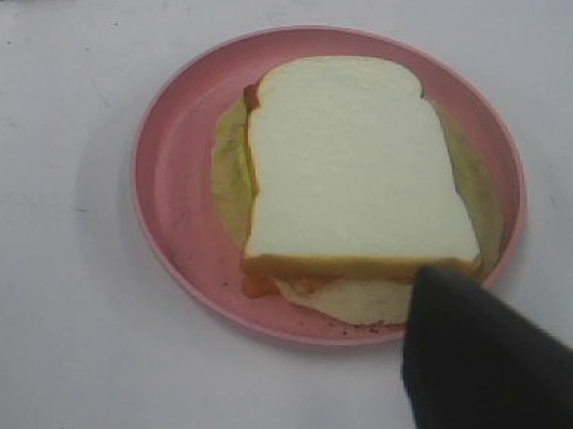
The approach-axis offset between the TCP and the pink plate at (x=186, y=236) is 0.254 m.
